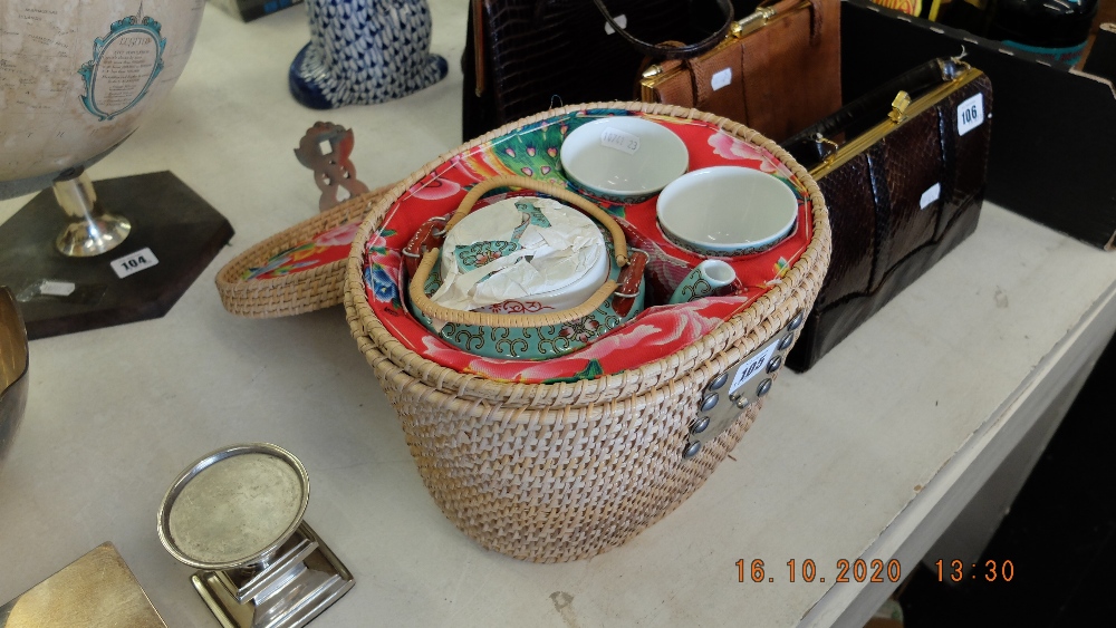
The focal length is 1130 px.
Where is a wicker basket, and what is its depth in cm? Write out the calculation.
Position in the image: (573, 427)
Edge pixels: (422, 477), (820, 283)
Span in the image = sqrt((820 - 422)^2 + (477 - 283)^2) = 443 px
True span: about 21.1 cm
Distance = focal length * true span / span in the image = 1130 * 21.1 / 443 = 53.8 cm
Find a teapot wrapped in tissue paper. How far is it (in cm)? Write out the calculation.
Position in the image: (525, 274)
Edge pixels: (411, 274), (641, 272)
Span in the image = sqrt((641 - 411)^2 + (274 - 272)^2) = 230 px
True span: about 11.3 cm
Distance = focal length * true span / span in the image = 1130 * 11.3 / 230 = 55.5 cm
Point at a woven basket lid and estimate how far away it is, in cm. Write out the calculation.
Position in the image: (297, 264)
Edge pixels: (228, 309), (393, 184)
Span in the image = sqrt((393 - 228)^2 + (309 - 184)^2) = 207 px
True span: about 12.4 cm
Distance = focal length * true span / span in the image = 1130 * 12.4 / 207 = 67.7 cm
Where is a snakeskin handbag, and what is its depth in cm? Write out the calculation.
Position in the image: (893, 190)
Edge pixels: (808, 368), (955, 58)
Span in the image = sqrt((955 - 808)^2 + (368 - 58)^2) = 343 px
True span: about 21.6 cm
Distance = focal length * true span / span in the image = 1130 * 21.6 / 343 = 71.2 cm
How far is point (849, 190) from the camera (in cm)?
66.5
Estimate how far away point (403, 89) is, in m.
0.96
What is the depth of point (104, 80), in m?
0.63
